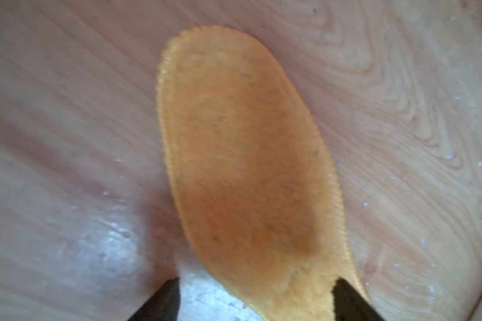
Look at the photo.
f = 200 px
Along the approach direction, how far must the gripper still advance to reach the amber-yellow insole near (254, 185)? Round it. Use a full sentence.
Depth-wise, along the approach, the amber-yellow insole near (254, 185) lies in front of the fingers by 1 in.
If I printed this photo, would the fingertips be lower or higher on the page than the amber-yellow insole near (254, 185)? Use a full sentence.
In the photo, the fingertips appear lower than the amber-yellow insole near (254, 185).
